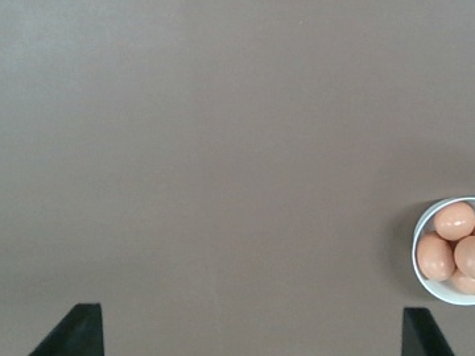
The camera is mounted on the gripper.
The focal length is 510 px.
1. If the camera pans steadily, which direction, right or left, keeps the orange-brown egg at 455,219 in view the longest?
right
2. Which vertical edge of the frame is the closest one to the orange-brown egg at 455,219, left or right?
right
